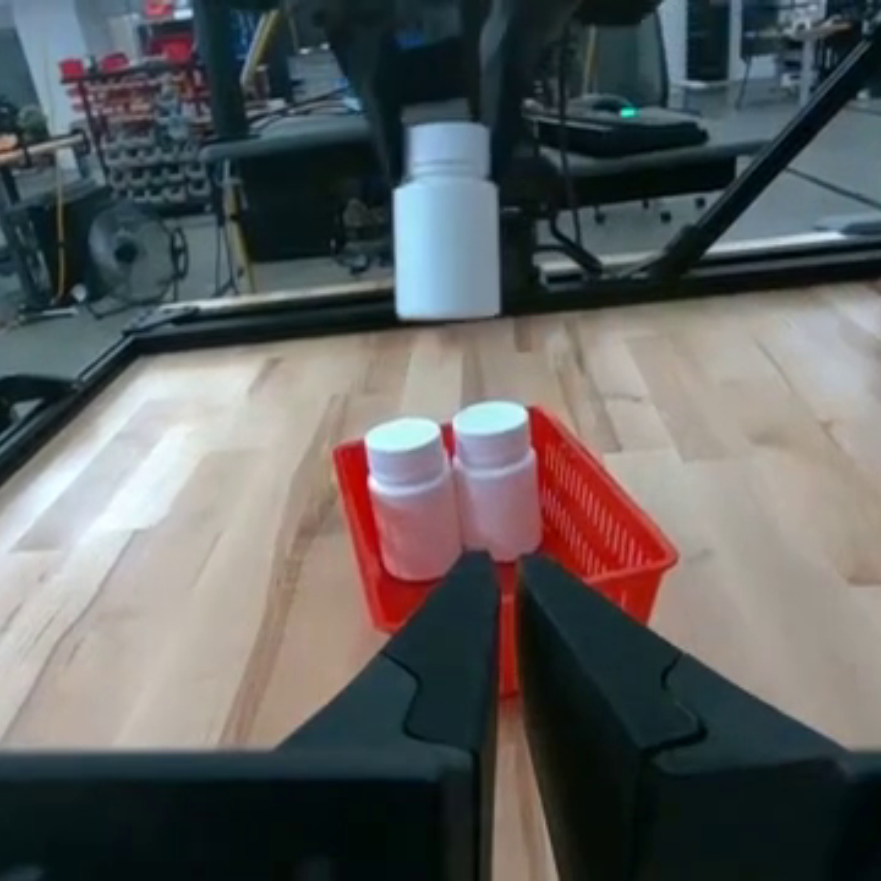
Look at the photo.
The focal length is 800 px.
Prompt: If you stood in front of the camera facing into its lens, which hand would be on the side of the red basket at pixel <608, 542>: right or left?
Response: left

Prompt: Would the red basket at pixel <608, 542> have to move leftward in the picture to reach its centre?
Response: yes

